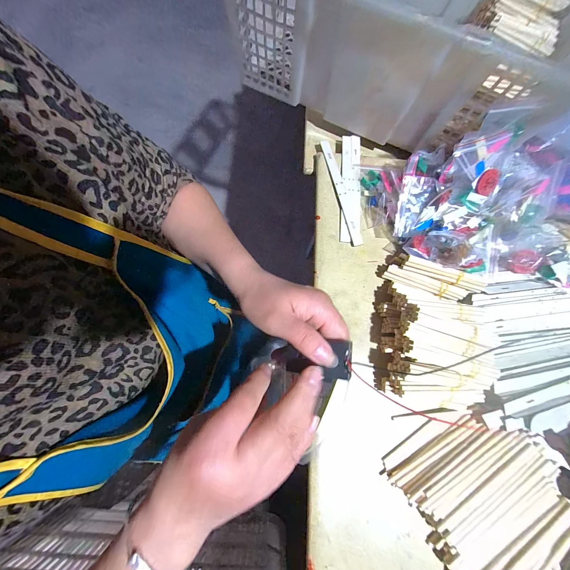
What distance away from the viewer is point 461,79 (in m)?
0.29

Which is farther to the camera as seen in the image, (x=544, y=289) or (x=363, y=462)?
(x=544, y=289)

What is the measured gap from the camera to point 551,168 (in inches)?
12.24

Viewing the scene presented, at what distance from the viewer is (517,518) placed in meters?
0.27

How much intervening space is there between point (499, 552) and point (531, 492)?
7.3cm

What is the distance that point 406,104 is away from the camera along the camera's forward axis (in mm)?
352

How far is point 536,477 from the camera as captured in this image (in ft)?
0.92

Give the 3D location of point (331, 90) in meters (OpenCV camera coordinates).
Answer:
(0.073, -0.302, 0.377)

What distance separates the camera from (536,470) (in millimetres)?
283

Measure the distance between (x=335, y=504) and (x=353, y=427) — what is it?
8.2 cm

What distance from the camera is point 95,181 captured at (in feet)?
0.62

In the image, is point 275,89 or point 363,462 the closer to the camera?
point 363,462

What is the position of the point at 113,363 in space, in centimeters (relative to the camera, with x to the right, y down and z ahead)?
(-16.2, 7.4, 22.9)

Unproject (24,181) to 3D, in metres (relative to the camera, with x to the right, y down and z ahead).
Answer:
(-0.165, -0.066, 0.154)

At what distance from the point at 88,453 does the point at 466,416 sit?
1.383ft

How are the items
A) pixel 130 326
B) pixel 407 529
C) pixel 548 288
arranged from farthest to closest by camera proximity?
pixel 548 288 → pixel 407 529 → pixel 130 326

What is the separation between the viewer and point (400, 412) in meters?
0.31

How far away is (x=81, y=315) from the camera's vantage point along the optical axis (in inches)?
7.74

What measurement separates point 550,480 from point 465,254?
278 millimetres

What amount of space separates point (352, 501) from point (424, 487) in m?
0.08

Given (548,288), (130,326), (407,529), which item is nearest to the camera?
(130,326)

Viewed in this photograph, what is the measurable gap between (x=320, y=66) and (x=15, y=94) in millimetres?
358
